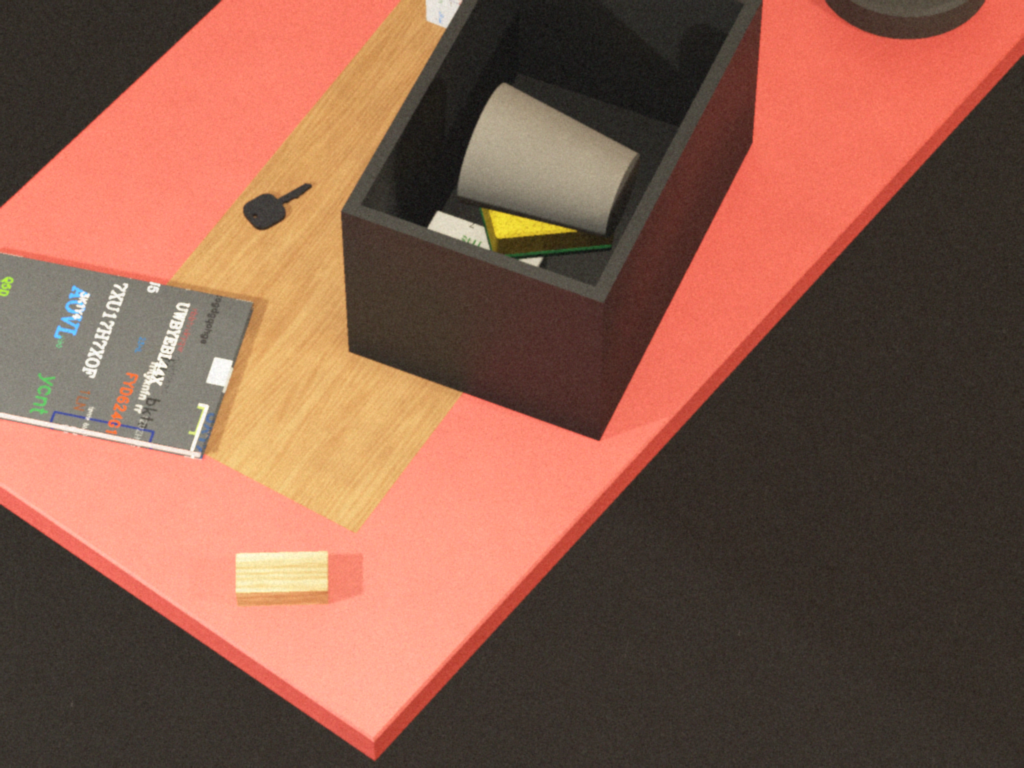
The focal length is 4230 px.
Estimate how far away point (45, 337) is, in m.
3.102
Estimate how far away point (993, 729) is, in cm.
369.2
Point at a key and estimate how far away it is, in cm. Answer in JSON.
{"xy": [270, 208], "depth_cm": 317.7}
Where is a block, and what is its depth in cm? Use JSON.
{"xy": [282, 579], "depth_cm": 297.0}
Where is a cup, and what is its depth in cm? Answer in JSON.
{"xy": [546, 166], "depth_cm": 297.5}
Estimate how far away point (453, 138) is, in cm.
314.0
